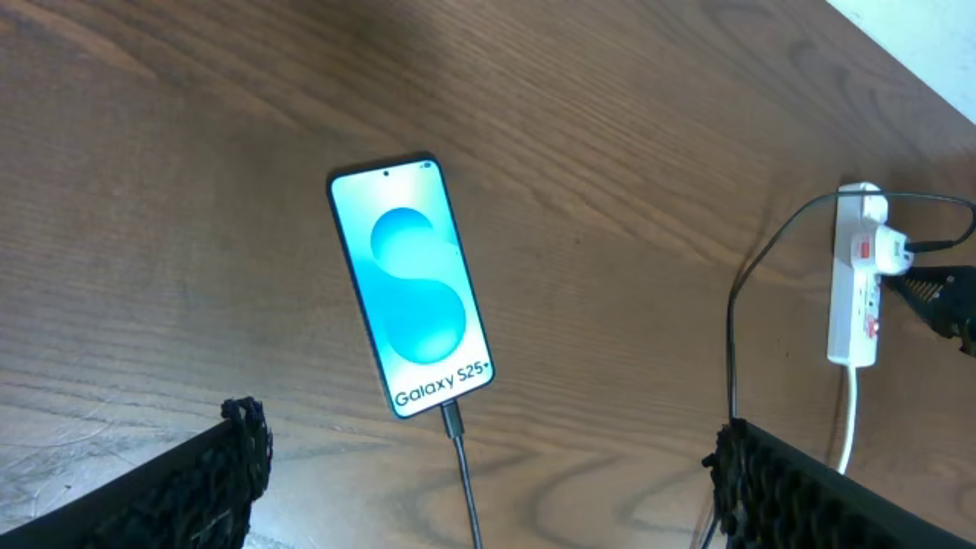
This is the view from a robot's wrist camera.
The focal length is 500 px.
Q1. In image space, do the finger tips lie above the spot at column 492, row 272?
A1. no

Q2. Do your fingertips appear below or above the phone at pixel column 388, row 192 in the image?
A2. below

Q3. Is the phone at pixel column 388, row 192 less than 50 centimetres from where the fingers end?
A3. yes

